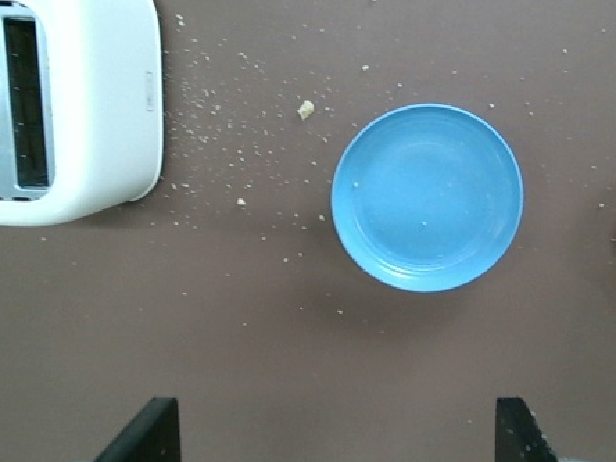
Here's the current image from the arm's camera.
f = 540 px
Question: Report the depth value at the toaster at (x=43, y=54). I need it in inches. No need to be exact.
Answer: 16 inches

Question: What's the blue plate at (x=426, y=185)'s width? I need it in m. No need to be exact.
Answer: 0.20 meters

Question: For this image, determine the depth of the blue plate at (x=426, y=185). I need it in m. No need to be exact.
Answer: 0.57 meters

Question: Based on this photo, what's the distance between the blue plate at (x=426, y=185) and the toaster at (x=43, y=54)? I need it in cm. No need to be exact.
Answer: 36 centimeters

